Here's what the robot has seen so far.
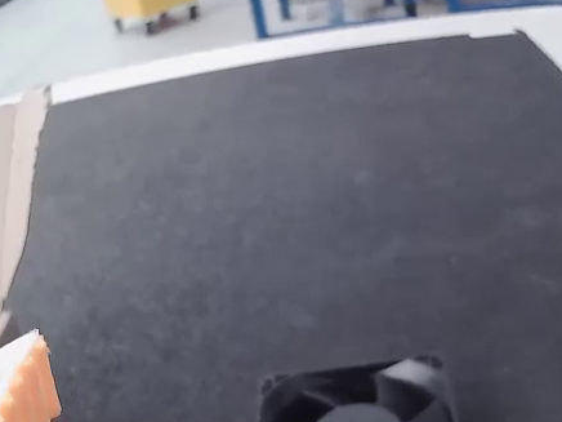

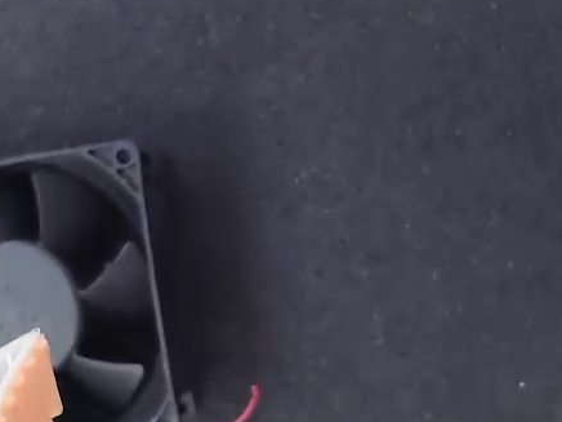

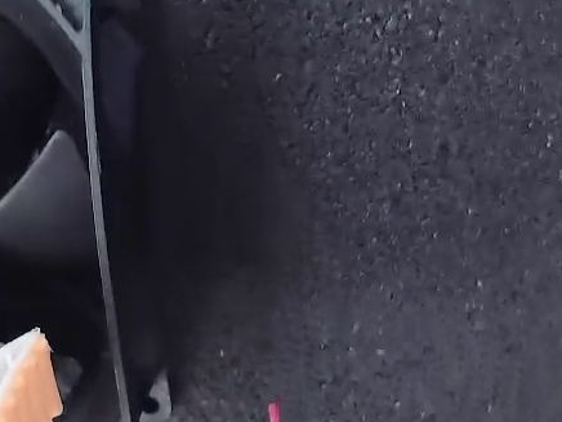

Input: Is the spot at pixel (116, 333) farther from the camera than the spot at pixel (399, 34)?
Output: no
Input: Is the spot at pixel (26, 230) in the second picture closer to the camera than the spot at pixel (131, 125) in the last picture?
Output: no
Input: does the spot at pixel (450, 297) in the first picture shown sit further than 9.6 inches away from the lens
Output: yes
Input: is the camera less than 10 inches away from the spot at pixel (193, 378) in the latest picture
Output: yes
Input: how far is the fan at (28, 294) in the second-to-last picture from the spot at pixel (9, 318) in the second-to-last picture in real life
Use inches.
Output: 0.4 inches
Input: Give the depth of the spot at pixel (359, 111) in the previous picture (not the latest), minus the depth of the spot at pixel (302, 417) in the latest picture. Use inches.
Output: 3.3 inches
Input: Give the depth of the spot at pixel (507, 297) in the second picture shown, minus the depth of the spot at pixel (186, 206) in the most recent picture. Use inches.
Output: 3.6 inches
